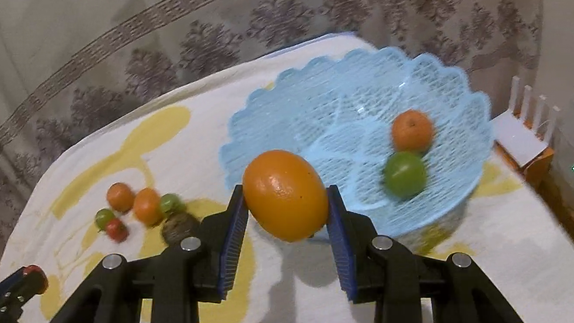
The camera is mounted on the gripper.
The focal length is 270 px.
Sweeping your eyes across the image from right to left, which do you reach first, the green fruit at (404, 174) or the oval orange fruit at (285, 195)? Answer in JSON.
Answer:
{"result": "the green fruit"}
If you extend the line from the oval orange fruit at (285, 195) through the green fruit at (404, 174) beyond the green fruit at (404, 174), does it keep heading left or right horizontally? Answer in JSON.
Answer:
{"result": "right"}
